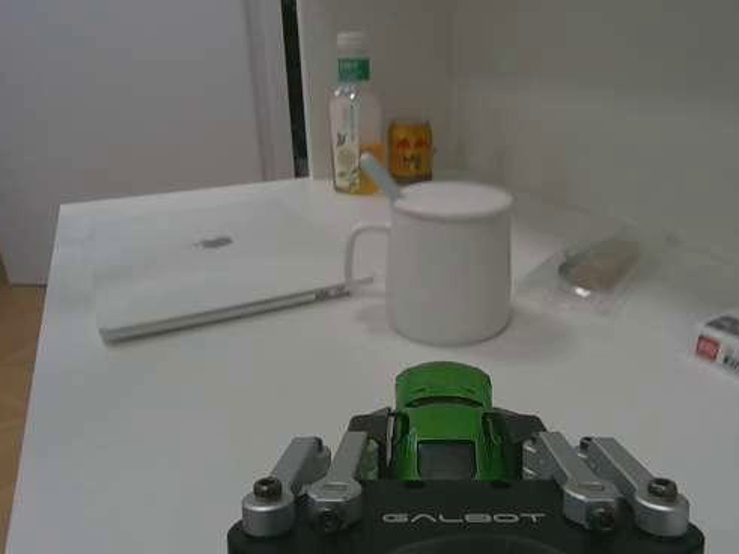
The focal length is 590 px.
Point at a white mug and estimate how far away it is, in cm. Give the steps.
Position in the image: (449, 262)
Edges: (428, 182), (428, 343)
Span in the image = 343 − 182 = 161 px
True span ≈ 11.6 cm
Depth = focal length × true span ÷ span in the image = 590 × 11.6 ÷ 161 = 42.5 cm
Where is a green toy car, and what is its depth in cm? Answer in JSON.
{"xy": [449, 420], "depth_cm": 19.8}
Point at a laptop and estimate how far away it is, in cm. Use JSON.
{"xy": [211, 271], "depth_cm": 51.1}
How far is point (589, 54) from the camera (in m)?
0.672
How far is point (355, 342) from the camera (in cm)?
41.7
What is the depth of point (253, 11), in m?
2.106
